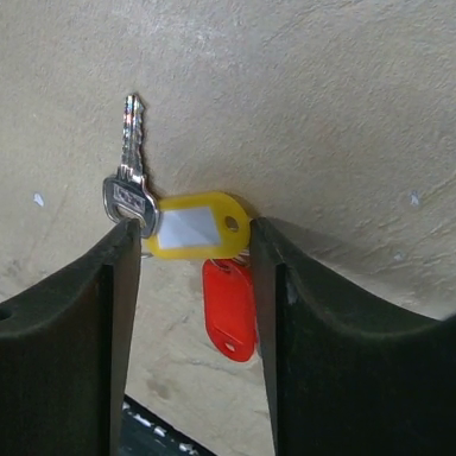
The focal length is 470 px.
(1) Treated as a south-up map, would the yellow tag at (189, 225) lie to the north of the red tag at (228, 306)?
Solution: no
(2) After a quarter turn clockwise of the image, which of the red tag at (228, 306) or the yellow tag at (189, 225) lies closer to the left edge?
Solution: the red tag
